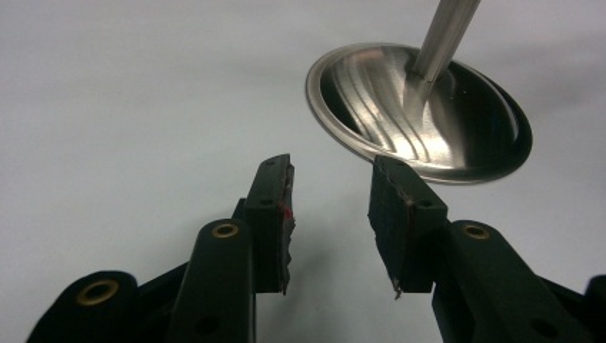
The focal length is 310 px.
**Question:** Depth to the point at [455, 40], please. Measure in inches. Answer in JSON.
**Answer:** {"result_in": 6.8}

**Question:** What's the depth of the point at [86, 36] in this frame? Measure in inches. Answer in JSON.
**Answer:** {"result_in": 8.7}

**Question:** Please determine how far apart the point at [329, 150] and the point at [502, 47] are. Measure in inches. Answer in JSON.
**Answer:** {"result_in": 8.8}

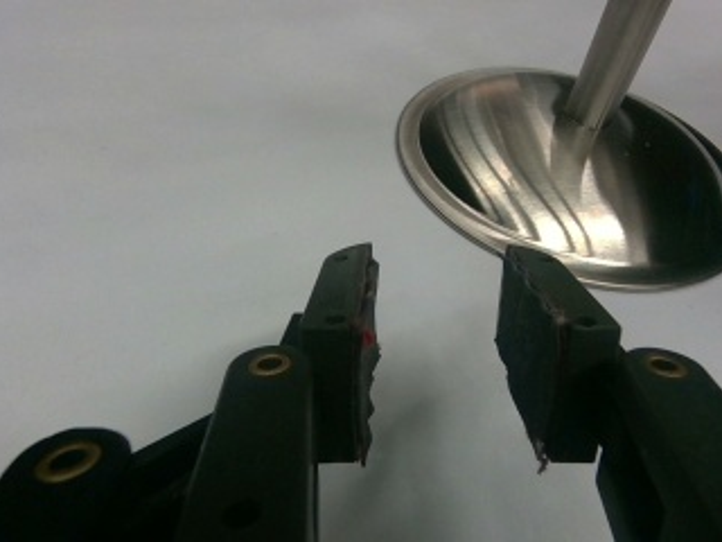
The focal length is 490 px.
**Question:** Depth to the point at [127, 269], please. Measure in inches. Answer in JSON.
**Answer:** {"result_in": 6.0}

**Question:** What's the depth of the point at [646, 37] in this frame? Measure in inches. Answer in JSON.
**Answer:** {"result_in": 6.3}

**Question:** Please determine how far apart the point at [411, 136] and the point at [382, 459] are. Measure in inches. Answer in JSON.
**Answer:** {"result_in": 5.2}

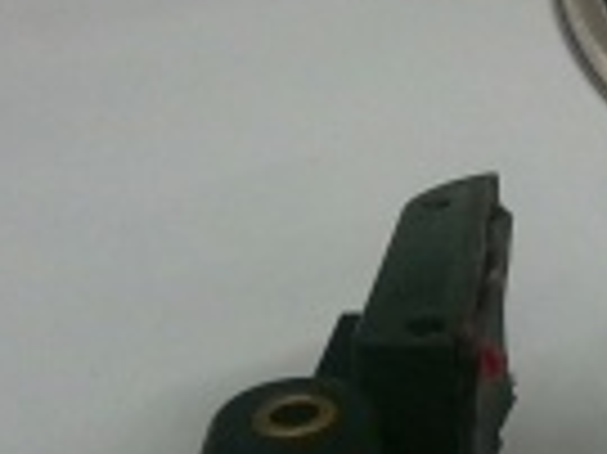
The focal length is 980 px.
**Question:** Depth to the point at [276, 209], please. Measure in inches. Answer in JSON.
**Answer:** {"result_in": 6.4}

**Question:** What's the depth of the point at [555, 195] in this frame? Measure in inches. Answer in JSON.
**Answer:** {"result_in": 6.3}

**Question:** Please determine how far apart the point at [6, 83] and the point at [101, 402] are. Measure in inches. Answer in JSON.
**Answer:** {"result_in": 2.8}

